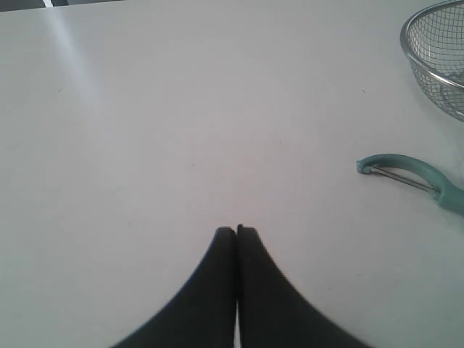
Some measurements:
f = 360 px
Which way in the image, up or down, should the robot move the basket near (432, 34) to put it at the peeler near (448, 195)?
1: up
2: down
2: down
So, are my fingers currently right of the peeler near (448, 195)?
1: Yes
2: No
2: No
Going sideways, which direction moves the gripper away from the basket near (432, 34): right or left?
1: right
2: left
2: left
